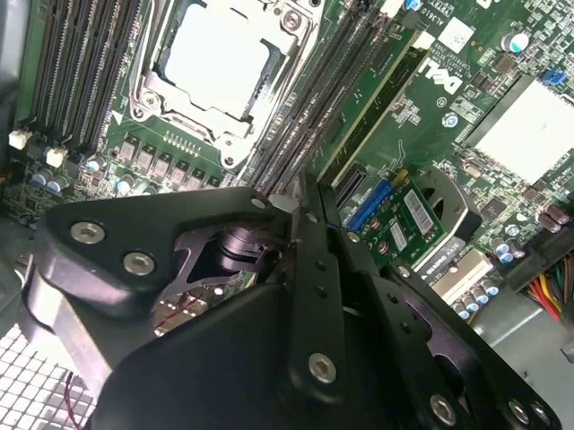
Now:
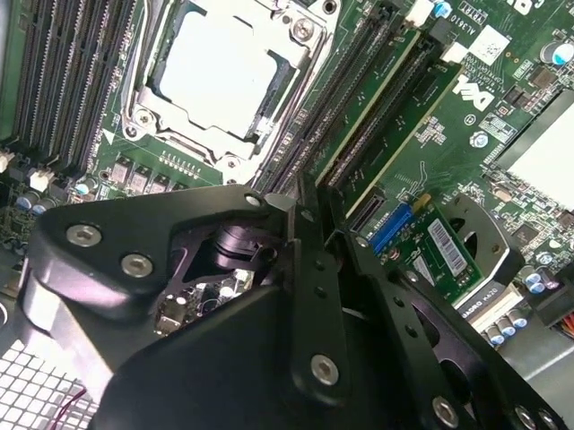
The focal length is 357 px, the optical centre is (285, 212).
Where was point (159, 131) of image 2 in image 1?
[163, 112]
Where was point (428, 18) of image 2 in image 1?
[399, 10]
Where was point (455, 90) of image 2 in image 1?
[427, 75]
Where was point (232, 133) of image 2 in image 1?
[229, 114]
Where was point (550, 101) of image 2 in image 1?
[511, 85]
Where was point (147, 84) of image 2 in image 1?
[153, 69]
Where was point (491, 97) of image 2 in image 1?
[460, 81]
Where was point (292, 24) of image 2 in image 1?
[282, 15]
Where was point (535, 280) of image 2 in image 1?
[504, 250]
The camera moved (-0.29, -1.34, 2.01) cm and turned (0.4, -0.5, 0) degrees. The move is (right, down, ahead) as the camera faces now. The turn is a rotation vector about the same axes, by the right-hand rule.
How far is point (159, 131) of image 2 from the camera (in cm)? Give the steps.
In image 1: (163, 112)
Lens distortion: small
With the camera's turn undone = (163, 112) rotated by (-0.4, 0.5, 0) degrees = (167, 115)
Parallax in y = 115 − 131 = -16 px
Pixels from centre = 115 − 212 = -97 px
Depth = (focal length × move down − pixels from centre × move ahead) / parallax = (357 × (-1.34) − (-97) × 2.01) / (-16) = (-478.38 − (-194.97)) / (-16) = -283.41 / (-16) = 17.7 cm
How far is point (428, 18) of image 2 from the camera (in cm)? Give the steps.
In image 1: (399, 10)
Lens distortion: small
With the camera's turn undone = (399, 10) rotated by (-0.4, 0.5, 0) degrees = (402, 13)
Parallax in x = 402 − 428 = -26 px
Pixels from centre = 402 − 285 = 117 px
Depth = (focal length × move right − pixels from centre × move ahead) / parallax = (357 × (-0.29) − 117 × 2.01) / (-26) = (-103.53 − 235.17) / (-26) = -338.7 / (-26) = 13.0 cm
